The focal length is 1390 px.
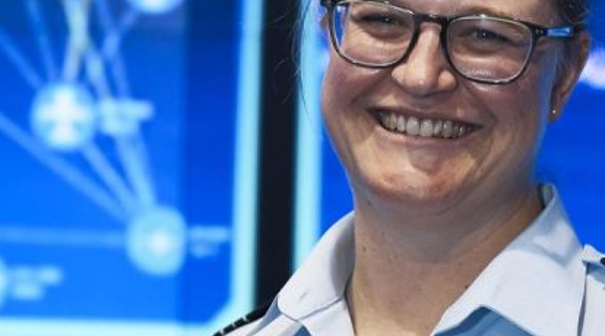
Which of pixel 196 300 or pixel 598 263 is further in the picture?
pixel 196 300

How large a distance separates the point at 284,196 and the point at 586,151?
0.63 m

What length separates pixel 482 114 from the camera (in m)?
1.32

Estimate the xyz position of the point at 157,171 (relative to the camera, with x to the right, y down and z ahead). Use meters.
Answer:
(-0.31, 0.01, 2.98)

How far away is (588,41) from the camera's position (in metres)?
1.42

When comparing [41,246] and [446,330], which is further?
[41,246]

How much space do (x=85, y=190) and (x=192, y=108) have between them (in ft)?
0.95

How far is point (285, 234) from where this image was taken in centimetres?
293

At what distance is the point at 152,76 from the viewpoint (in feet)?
9.75

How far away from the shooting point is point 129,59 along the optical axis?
2974mm

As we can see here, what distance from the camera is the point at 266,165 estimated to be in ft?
9.58

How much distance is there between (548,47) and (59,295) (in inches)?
72.6

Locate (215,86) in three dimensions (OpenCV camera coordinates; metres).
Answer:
(-0.18, -0.17, 2.94)

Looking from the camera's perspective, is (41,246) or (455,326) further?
(41,246)

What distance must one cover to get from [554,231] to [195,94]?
1.61m

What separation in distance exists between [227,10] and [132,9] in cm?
21

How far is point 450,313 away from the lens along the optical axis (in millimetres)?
1348

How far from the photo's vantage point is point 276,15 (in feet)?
9.53

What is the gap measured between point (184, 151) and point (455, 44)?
1.69 metres

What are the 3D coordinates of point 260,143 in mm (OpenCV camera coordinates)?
(-87, -51, 2921)

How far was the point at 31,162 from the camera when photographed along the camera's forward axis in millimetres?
2991
